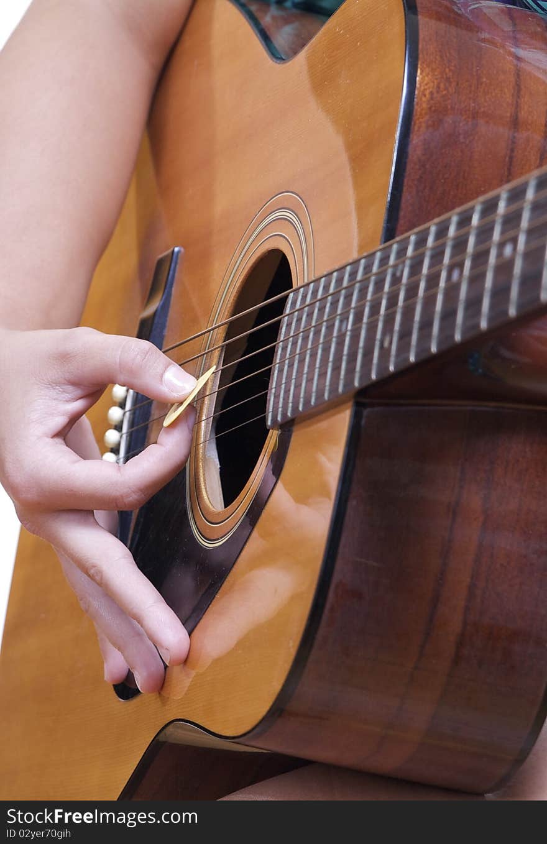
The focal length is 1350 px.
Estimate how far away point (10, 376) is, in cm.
54.6
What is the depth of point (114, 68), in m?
0.666
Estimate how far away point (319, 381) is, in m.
0.444
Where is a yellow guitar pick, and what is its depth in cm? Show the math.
Position in the image: (188, 400)
Opposite edges: (164, 427), (215, 366)
Span in pixels = sqrt((215 - 164)^2 + (427 - 366)^2) = 80 px
Physical span ≈ 2.9 cm
Depth = focal length * physical span / span in pixels = 1350 * 2.9 / 80 = 48.9 cm
